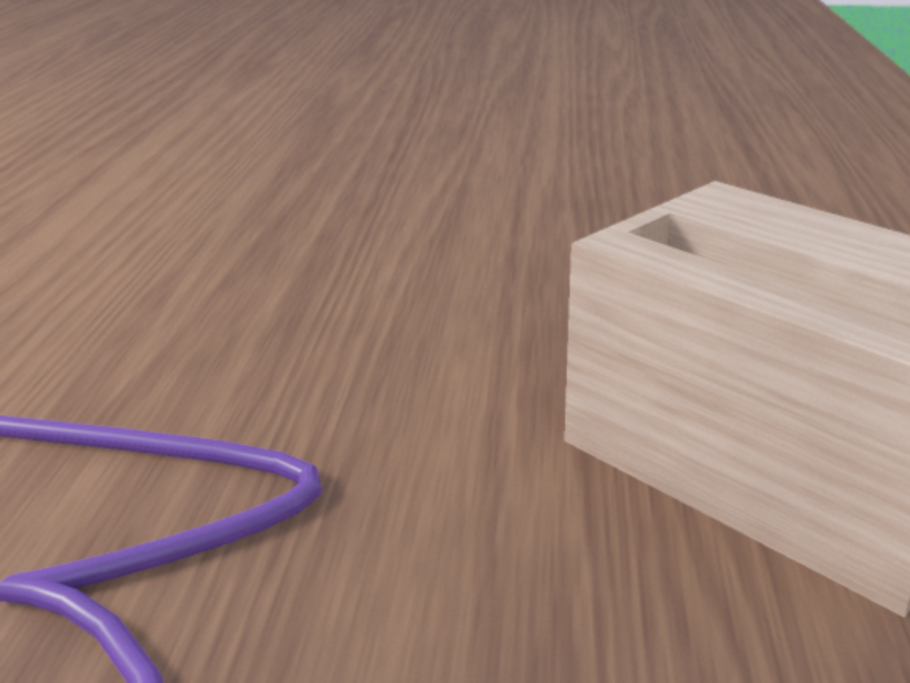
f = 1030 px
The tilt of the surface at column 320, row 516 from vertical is 90°.
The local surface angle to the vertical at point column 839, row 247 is 90°.
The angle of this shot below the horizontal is 29°.
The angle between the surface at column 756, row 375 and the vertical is 0°.
